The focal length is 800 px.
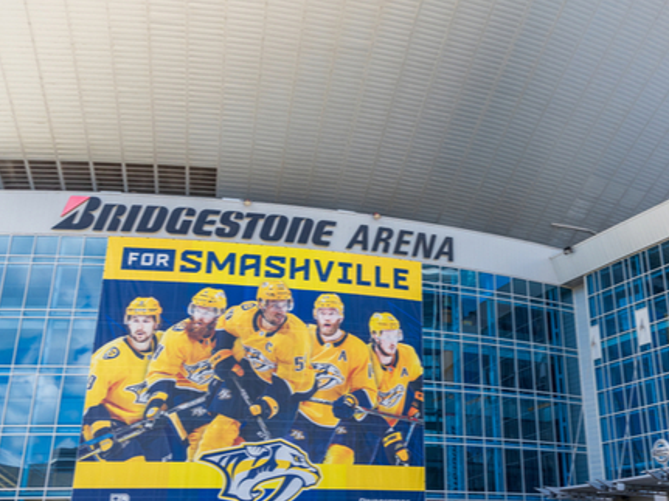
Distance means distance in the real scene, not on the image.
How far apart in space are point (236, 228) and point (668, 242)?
61.4 feet

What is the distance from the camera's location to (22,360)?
106ft

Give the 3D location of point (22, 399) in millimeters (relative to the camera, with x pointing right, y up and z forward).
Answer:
(-11582, -5577, 31547)

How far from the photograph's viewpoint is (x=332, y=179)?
3707 cm

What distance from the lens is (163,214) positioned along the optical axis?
3411 cm

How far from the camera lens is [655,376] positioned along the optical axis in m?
33.3

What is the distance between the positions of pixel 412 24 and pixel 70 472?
69.9 ft

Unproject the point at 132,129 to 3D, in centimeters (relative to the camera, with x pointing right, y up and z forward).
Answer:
(-840, 512, 3468)

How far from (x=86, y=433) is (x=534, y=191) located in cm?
2235

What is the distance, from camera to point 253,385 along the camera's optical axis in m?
31.9

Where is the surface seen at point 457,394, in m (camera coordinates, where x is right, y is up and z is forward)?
(5.38, -6.31, 34.51)

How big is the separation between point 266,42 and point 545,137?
13227mm

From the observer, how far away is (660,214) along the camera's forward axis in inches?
1318

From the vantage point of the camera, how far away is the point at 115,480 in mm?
30233

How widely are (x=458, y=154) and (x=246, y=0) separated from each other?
11.7 meters

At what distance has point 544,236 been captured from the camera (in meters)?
40.4

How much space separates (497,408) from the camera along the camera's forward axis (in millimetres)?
35053

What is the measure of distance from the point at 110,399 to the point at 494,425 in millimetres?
15901
